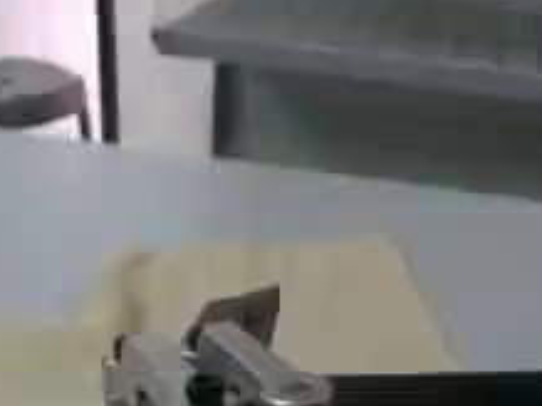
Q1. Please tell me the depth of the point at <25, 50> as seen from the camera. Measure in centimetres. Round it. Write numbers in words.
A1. one hundred ninety centimetres

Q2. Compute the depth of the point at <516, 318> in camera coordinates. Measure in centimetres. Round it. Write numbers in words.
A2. forty-one centimetres

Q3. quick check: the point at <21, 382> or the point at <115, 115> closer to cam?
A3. the point at <21, 382>

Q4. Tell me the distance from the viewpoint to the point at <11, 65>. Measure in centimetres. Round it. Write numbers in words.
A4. one hundred seventy-seven centimetres

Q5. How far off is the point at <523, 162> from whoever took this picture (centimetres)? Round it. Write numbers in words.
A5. one hundred forty-one centimetres

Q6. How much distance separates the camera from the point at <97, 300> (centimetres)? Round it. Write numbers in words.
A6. forty-three centimetres

